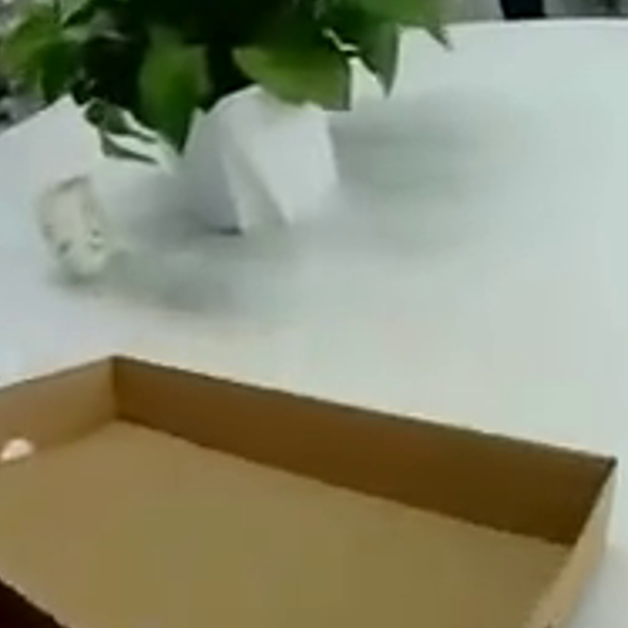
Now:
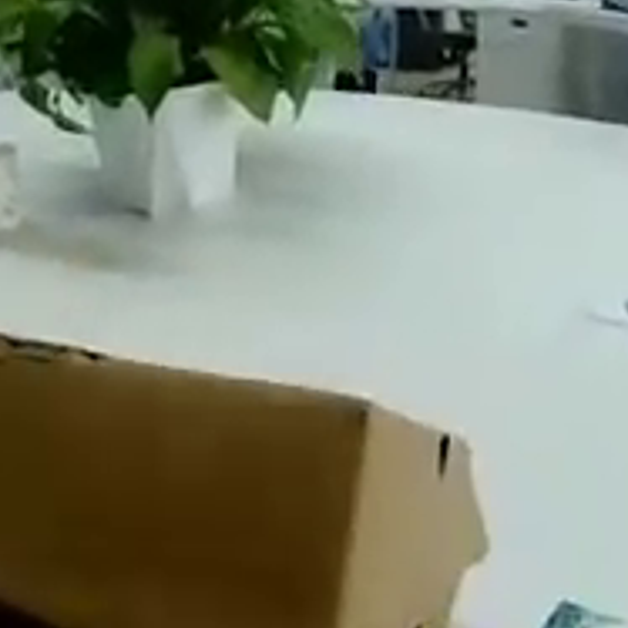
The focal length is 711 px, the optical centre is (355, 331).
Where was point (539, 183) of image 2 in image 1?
out of view
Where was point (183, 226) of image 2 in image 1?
[279, 242]
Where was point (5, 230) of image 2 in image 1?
[93, 269]
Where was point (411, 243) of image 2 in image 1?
[528, 243]
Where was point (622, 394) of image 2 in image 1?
out of view
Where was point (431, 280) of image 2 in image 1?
[544, 304]
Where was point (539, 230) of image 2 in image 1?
out of view
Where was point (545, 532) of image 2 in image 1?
out of view
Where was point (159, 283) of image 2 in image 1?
[235, 333]
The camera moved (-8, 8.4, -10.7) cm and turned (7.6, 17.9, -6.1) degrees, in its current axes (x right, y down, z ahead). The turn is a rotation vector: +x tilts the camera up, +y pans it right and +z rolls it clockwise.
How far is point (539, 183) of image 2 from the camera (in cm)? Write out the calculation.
Same point in image 1: out of view, so can't triangulate
Depth by eye: about 74.7 cm
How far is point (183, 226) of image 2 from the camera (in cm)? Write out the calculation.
Same point in image 1: (279, 242)
Lens distortion: small
Corrected for the turn = (279, 242) rotated by (-7.6, -17.9, 6.1) degrees = (46, 313)
Disparity in x = 46 - 183 = -137 px
Pixels from centre = 46 - 355 = -309 px
Depth = (focal length * move right - pixels from centre * move ahead) / disparity = (711 * (-8) - (-309) * (-10.7)) / (-137) = (-5688 - 3306.3) / (-137) = -8994.3 / (-137) = 65.7 cm
